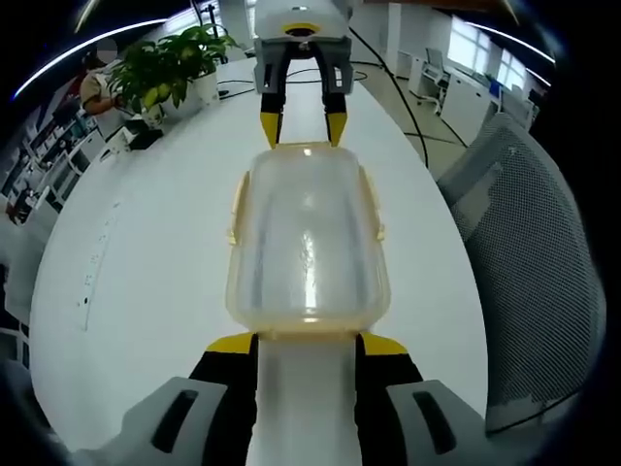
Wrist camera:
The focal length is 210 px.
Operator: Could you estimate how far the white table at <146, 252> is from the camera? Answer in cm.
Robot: 22 centimetres
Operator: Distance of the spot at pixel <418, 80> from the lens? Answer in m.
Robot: 2.08 metres
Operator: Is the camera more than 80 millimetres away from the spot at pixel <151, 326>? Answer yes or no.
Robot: Yes
